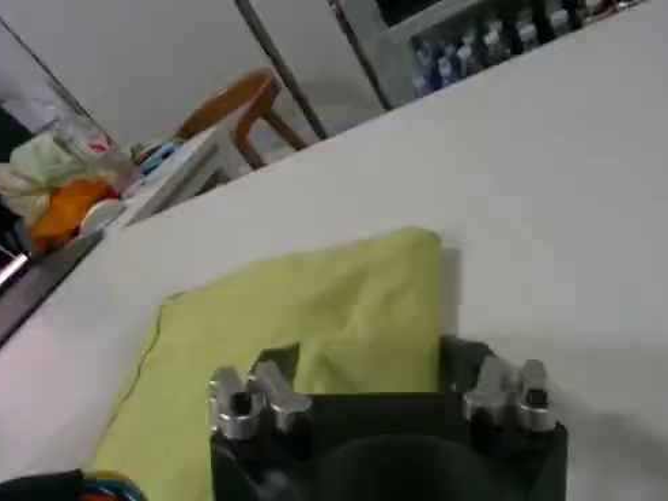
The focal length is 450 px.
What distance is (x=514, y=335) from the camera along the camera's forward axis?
208 mm

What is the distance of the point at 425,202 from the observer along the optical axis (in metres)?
0.339

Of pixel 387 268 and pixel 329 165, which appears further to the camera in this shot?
pixel 329 165

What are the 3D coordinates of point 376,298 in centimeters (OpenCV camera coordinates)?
(2.6, 2.9, 27.3)

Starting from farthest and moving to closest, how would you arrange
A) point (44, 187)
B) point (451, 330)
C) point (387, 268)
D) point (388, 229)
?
1. point (44, 187)
2. point (388, 229)
3. point (387, 268)
4. point (451, 330)

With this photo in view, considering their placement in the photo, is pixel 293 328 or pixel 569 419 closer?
pixel 569 419

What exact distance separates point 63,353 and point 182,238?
19.1 centimetres

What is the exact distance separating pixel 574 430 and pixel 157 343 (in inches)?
14.05

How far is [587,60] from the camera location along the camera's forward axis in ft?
1.178

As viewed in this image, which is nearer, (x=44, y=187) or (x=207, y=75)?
(x=44, y=187)

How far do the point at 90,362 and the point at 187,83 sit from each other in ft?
6.526

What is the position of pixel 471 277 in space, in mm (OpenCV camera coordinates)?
(79, 15, 254)

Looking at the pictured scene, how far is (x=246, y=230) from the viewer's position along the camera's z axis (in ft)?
1.631

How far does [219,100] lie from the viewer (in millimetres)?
1867

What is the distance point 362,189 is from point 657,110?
231mm

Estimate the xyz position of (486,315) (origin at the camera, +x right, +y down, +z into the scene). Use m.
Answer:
(0.079, 0.033, 0.227)

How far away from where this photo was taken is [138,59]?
2.188 metres

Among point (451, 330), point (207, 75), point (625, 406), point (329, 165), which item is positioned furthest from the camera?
point (207, 75)

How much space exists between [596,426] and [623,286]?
0.069 m

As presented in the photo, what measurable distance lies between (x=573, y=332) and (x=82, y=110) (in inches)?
112.96

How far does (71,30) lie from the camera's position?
86.82 inches

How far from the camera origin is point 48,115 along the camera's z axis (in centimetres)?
262.2

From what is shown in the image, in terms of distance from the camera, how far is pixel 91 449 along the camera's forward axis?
344 millimetres
